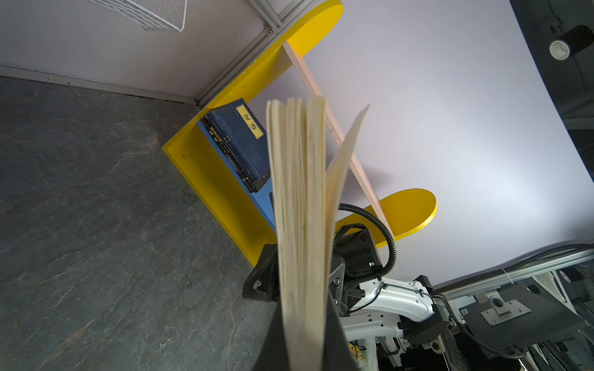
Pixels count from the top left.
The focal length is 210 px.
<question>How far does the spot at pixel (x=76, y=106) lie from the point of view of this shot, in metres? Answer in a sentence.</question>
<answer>The camera is separated from the spot at pixel (x=76, y=106) by 0.424 metres.</answer>
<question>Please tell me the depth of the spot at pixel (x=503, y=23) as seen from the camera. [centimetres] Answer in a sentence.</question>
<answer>The estimated depth of the spot at pixel (x=503, y=23) from the camera is 57.0 centimetres.</answer>
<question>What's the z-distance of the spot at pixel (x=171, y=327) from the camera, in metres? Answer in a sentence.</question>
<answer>Looking through the camera, the spot at pixel (x=171, y=327) is about 0.392 metres away.</answer>
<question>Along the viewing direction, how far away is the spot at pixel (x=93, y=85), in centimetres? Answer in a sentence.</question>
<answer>The distance from the camera to the spot at pixel (x=93, y=85) is 47.4 centimetres.</answer>
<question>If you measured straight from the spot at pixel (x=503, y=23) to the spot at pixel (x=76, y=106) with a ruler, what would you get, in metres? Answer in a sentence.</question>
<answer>The estimated distance from the spot at pixel (x=76, y=106) to the spot at pixel (x=503, y=23) is 1.057 metres.</answer>
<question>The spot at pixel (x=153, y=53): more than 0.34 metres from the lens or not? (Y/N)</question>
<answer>Y</answer>
